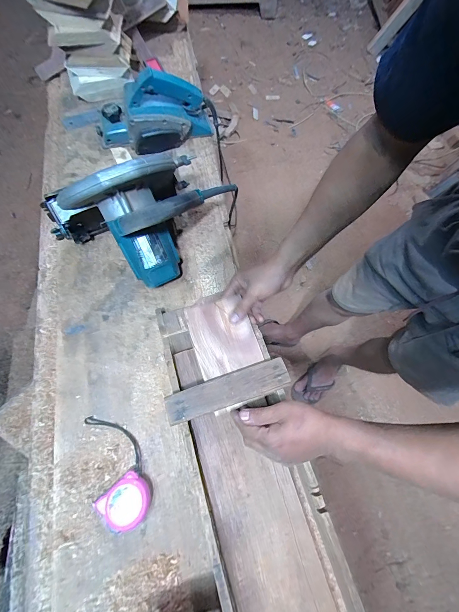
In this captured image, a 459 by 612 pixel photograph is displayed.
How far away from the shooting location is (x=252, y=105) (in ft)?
5.734

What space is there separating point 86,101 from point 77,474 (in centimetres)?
85.1

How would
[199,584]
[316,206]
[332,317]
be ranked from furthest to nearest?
[332,317], [199,584], [316,206]

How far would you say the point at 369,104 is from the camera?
1854mm

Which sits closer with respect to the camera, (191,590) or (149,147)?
(191,590)

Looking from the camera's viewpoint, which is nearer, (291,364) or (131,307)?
(131,307)

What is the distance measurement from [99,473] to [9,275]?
4.391 ft

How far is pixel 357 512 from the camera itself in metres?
1.091

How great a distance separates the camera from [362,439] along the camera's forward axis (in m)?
0.374

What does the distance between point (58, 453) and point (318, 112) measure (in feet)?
7.307

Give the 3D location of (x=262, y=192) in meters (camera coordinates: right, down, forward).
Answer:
(0.176, -0.600, 1.449)

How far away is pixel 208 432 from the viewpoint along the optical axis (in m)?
0.483

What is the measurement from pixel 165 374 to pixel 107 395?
0.105m

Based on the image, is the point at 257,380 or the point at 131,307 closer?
the point at 257,380

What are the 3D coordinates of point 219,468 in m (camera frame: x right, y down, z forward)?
(-0.014, 0.236, 0.470)

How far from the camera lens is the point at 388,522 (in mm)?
1079

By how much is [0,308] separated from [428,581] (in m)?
1.969

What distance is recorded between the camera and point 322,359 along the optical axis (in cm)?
114.9

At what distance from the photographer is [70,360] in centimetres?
56.2

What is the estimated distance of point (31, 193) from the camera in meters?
1.520

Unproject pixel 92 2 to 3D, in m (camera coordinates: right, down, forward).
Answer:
(-0.280, -0.624, 0.528)

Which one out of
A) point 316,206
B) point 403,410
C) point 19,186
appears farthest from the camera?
point 19,186

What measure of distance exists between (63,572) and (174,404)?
0.296 metres
